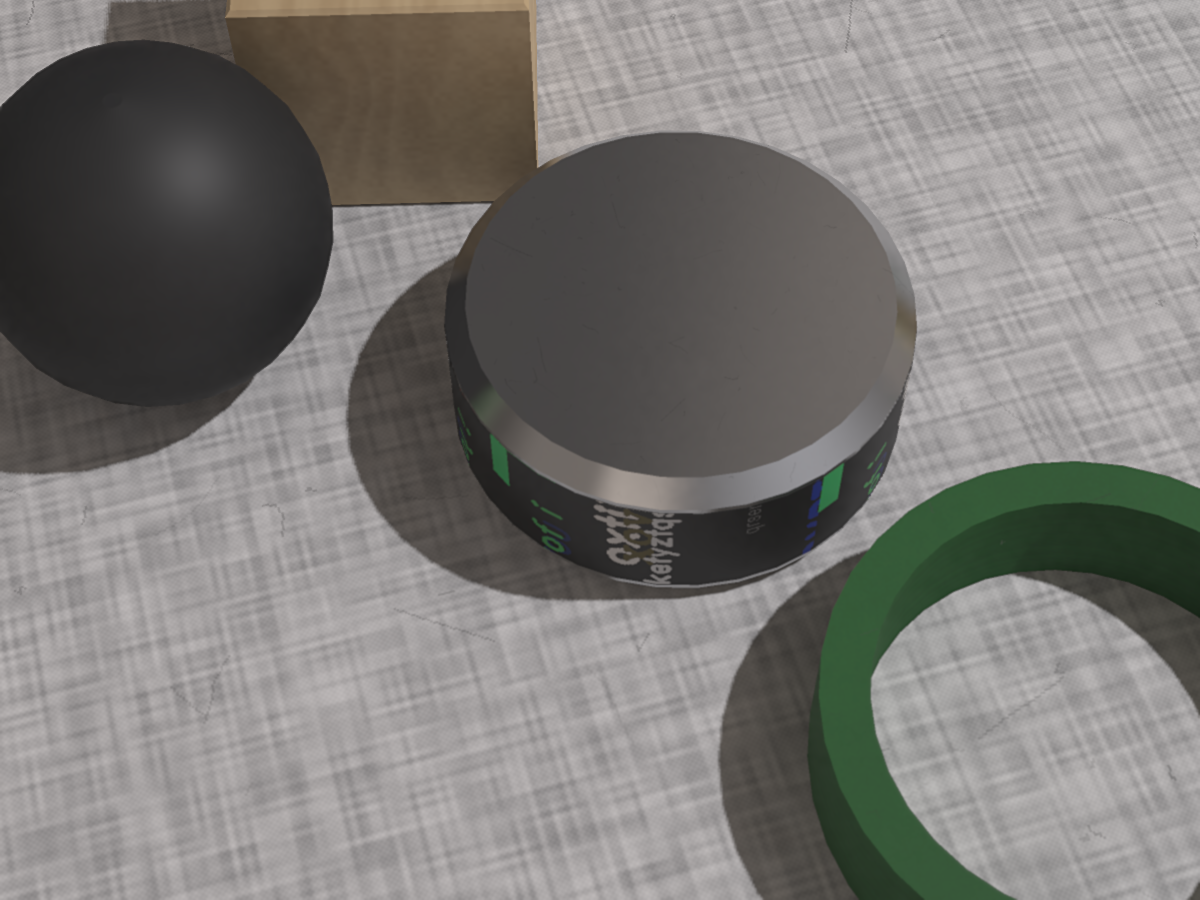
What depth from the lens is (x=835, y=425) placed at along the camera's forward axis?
1.126 ft

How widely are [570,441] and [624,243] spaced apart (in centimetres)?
4.4

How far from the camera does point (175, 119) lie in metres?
0.342

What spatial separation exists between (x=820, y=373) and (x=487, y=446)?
6.0cm

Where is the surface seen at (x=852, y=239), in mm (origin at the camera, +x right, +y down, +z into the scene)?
(46, -38, 365)

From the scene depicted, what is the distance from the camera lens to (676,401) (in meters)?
0.346

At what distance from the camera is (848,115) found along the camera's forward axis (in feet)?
1.404

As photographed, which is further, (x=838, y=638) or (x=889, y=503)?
(x=889, y=503)

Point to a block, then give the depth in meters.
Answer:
(402, 91), 0.386 meters

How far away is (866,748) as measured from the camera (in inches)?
12.71

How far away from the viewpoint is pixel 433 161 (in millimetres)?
404

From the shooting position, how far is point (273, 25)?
1.216 ft

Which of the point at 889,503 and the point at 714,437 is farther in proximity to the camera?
the point at 889,503

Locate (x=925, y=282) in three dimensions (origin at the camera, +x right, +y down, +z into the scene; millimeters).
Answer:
(65, -34, 404)

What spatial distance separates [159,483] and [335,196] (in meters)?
0.073

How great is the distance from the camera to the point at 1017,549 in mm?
360

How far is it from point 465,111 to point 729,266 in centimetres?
6.6

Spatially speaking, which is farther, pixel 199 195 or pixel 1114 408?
pixel 1114 408
